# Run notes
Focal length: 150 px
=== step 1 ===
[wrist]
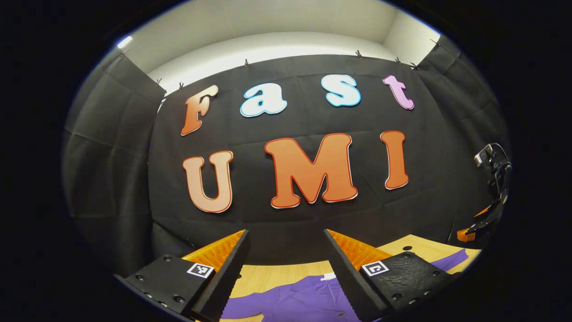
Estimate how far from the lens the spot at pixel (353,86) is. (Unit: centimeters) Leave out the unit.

69.4

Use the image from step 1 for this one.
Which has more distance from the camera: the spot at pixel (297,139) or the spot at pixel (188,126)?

spot at pixel (188,126)

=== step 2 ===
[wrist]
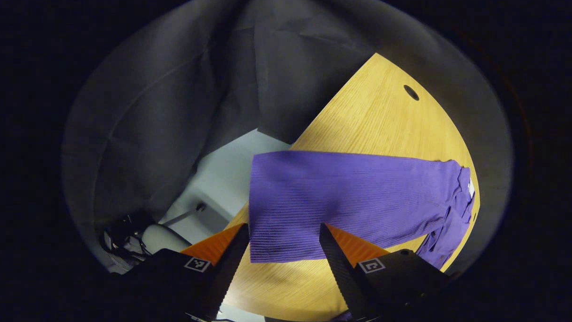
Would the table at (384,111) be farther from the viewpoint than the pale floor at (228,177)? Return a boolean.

false

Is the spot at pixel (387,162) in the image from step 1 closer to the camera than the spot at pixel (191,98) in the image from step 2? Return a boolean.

false

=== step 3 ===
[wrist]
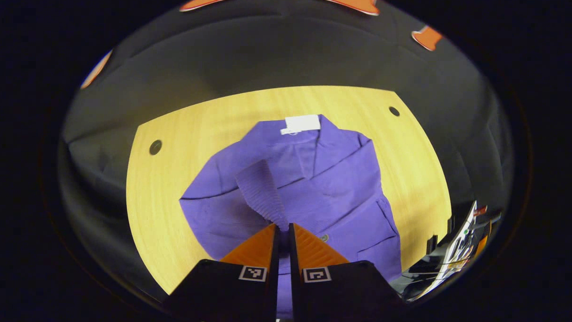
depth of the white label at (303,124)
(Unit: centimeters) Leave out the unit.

39.9

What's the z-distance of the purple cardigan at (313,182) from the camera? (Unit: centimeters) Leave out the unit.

33.2

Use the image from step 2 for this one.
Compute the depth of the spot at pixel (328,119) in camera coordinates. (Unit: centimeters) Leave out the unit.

19.6

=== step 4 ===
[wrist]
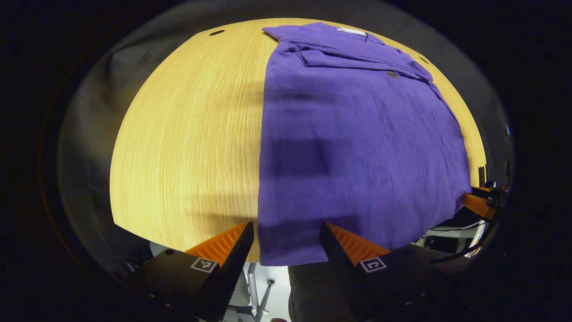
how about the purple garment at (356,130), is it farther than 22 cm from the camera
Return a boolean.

false

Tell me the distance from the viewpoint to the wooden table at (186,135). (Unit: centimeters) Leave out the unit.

16.6

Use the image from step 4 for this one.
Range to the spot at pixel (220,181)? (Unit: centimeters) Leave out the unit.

15.0

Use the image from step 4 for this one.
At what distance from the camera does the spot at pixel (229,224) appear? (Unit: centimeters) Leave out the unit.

13.9

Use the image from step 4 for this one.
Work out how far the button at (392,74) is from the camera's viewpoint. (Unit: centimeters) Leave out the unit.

18.5

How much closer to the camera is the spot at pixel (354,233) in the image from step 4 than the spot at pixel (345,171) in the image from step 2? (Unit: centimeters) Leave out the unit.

4.3

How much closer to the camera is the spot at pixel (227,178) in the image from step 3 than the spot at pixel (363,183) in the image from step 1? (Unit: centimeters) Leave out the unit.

29.4

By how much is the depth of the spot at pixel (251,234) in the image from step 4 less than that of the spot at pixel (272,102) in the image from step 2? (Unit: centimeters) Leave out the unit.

60.4

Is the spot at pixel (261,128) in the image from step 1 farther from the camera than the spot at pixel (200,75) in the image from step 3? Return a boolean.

true

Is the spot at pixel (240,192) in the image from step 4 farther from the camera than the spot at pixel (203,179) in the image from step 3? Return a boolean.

false

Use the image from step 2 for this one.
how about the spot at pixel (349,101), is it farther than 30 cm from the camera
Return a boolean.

false

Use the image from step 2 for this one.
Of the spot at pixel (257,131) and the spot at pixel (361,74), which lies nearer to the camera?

spot at pixel (361,74)

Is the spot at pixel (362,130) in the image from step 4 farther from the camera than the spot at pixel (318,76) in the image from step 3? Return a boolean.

false

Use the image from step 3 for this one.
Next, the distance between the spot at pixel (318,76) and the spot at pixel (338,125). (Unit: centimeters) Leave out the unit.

20.6

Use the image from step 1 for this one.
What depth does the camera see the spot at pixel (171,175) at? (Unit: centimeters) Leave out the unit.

73.2

